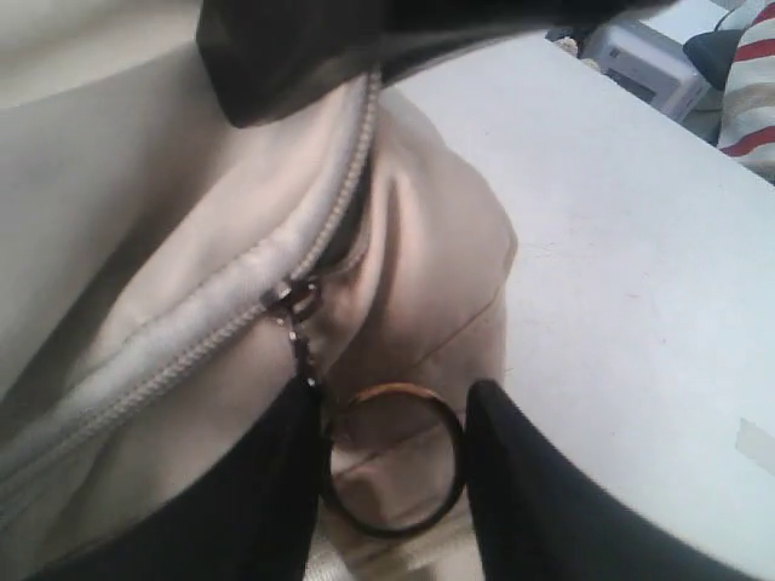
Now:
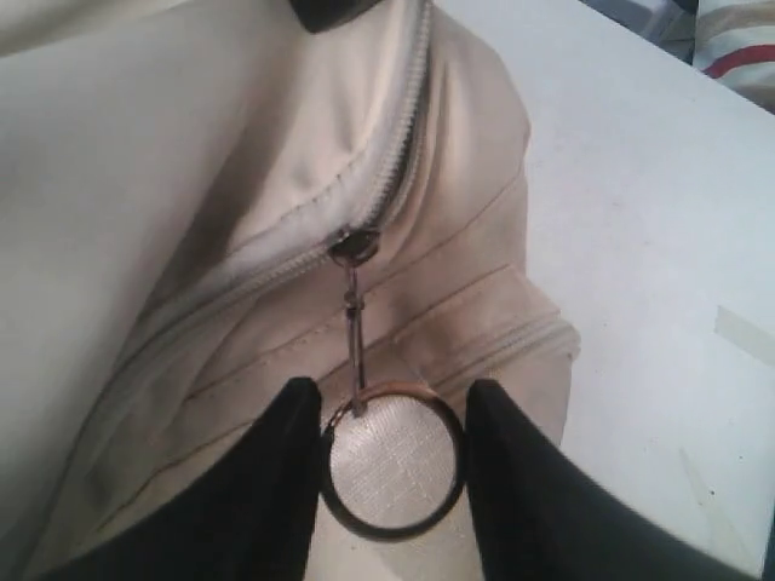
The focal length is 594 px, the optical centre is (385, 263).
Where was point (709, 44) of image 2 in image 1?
[736, 120]
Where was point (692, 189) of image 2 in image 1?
[713, 282]
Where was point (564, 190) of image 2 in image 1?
[574, 276]
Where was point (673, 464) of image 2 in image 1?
out of view
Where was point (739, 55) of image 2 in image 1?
[766, 132]
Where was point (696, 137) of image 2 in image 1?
[720, 224]
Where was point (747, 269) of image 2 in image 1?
[773, 376]
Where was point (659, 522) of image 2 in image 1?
out of view
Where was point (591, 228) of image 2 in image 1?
[601, 320]
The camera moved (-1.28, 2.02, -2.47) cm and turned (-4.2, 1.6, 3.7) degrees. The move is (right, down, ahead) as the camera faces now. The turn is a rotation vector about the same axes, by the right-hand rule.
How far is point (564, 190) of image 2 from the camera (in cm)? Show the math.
In image 1: (574, 276)
Lens distortion: small
Corrected for the turn = (574, 276) rotated by (4.2, -1.6, -3.7) degrees = (555, 221)
Parallax in y = 221 − 190 = 31 px
Pixels from centre = 221 − 263 = -42 px
Depth = (focal length × move down − pixels from centre × move ahead) / parallax = (594 × 2.02 − (-42) × (-2.47)) / 31 = (1199.88 − 103.74) / 31 = 1096.14 / 31 = 35.4 cm
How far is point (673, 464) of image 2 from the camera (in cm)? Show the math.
In image 1: out of view, so can't triangulate
Depth by eye ≈ 28.3 cm
